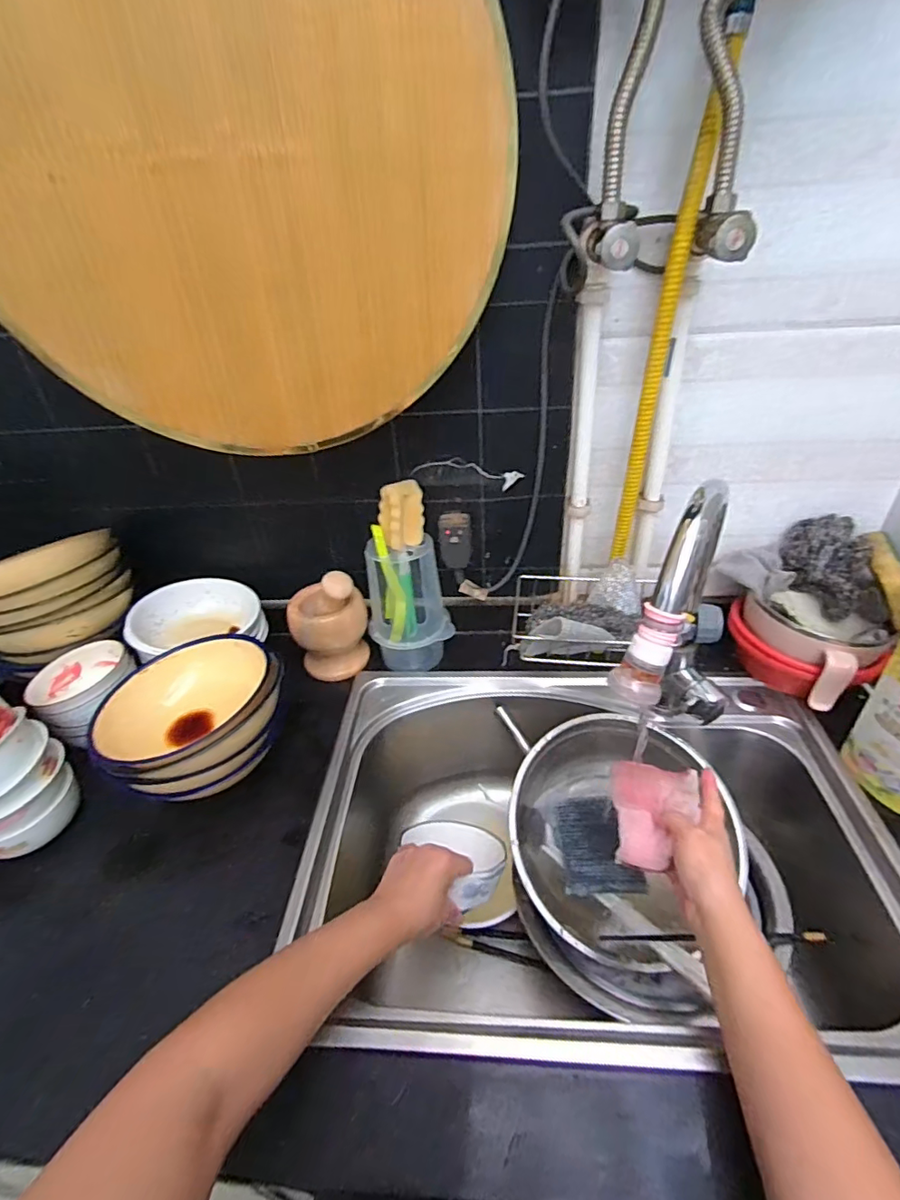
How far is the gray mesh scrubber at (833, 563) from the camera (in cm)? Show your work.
Endpoints: (813, 517), (844, 619)
Physical size ≈ 13.4 cm
Size in pixels = √((844 − 813)² + (619 − 517)²) = 107 px
Focal length ≈ 540 px
Depth = focal length × physical size ÷ size in pixels = 540 × 13.4 ÷ 107 = 67.6 cm
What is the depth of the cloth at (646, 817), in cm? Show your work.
Endpoints: (653, 765), (653, 873)
Physical size ≈ 10.5 cm
Size in pixels = 873 − 765 = 108 px
Depth = focal length × physical size ÷ size in pixels = 540 × 10.5 ÷ 108 = 52.5 cm
